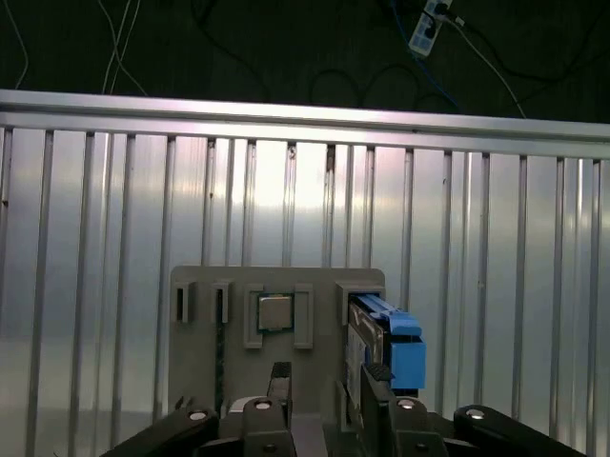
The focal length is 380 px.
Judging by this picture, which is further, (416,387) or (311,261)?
(311,261)

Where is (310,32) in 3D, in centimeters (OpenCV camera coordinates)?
(2.2, -65.3, 121.6)

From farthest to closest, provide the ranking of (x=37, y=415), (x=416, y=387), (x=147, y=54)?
1. (x=147, y=54)
2. (x=37, y=415)
3. (x=416, y=387)

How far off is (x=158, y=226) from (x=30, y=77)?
3.995 ft

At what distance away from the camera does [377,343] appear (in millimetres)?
228

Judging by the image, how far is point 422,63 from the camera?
123.5cm

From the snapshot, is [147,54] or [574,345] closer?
[574,345]

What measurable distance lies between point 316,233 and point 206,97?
990 millimetres

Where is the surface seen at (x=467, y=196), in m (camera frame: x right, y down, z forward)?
(0.168, -0.039, 0.386)

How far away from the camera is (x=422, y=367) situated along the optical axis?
21.6cm

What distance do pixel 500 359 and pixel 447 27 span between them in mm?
1219

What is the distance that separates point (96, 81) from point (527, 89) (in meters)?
1.419

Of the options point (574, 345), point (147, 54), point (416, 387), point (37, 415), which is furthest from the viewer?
point (147, 54)

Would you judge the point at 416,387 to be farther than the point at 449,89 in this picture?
No

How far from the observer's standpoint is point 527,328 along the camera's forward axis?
38.0cm

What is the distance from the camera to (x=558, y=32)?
1266 mm

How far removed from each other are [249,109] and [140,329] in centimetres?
24.2

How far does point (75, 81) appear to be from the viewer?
1201 mm

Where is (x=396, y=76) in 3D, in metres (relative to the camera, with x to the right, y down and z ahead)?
(0.302, -0.515, 1.228)

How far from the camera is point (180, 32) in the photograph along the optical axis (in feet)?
3.963

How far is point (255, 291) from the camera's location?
0.356 m

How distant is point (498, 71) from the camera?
4.105ft

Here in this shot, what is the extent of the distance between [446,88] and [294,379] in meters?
1.179
